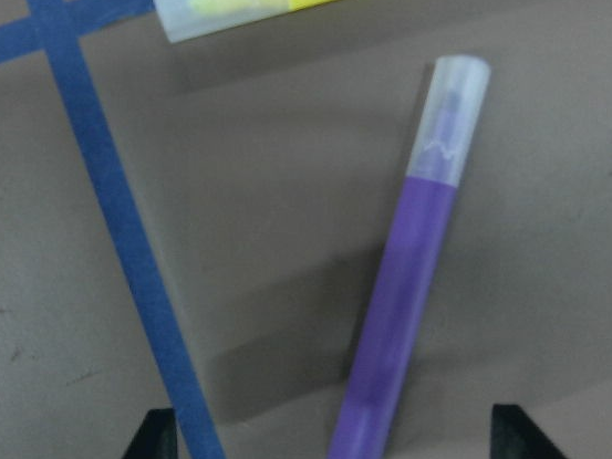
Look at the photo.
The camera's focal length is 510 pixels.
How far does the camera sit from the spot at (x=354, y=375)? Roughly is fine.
16cm.
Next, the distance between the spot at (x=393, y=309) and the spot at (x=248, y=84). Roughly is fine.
8cm.
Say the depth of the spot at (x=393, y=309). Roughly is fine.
15cm.
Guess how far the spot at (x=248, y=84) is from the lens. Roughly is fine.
15cm.
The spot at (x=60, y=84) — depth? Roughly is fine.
15cm.
